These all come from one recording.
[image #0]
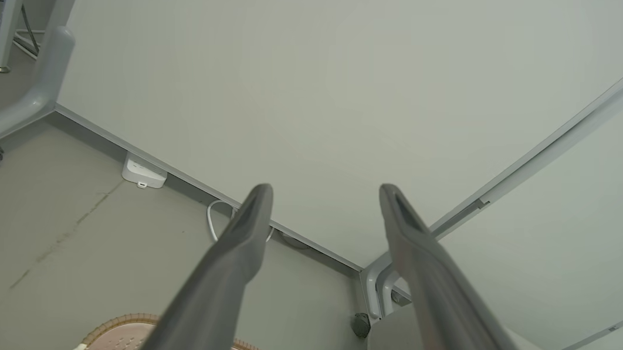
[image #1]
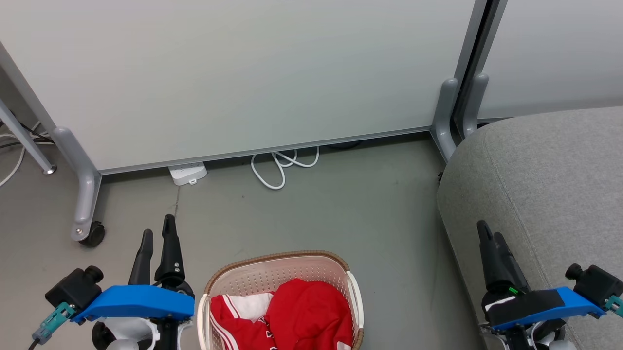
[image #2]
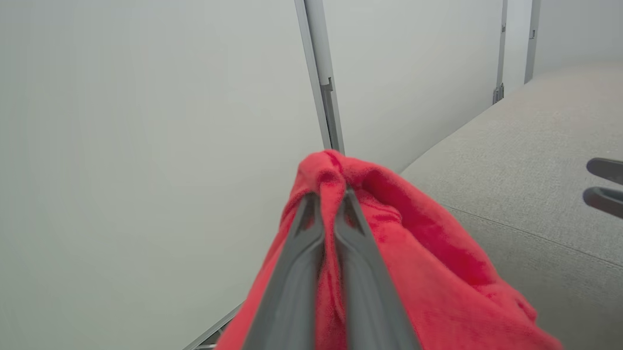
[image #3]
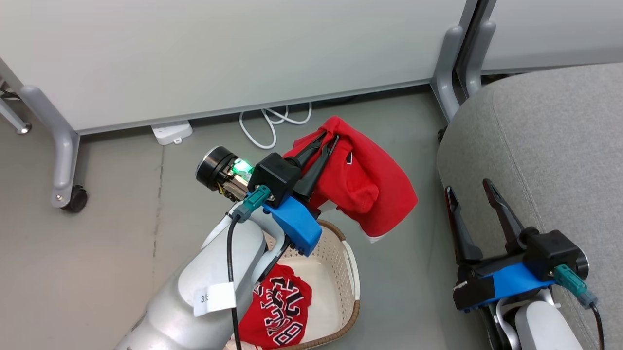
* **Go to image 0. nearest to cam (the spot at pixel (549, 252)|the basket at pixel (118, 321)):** the basket at pixel (118, 321)
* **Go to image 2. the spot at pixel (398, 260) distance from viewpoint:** 83 mm
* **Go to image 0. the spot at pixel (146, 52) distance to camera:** 570 mm
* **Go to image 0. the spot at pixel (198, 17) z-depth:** 535 mm
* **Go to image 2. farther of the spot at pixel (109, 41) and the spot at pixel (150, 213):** the spot at pixel (150, 213)
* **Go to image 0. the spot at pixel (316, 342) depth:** 718 mm
